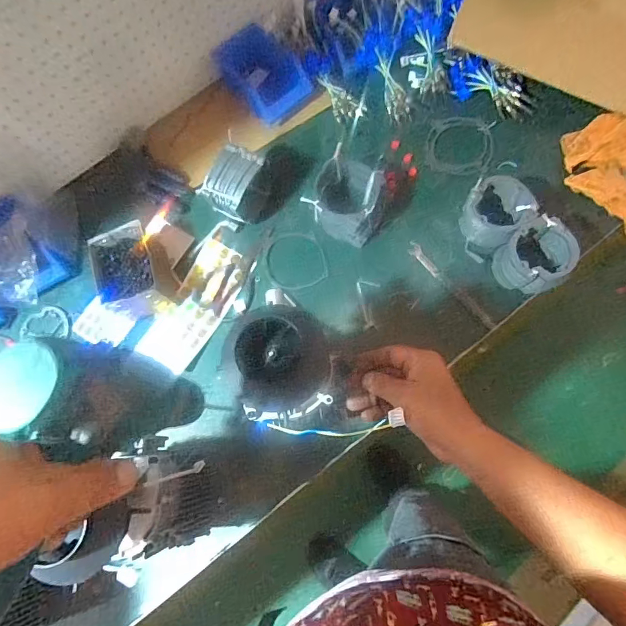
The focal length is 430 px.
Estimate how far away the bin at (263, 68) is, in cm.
85.7
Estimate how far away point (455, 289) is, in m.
0.750
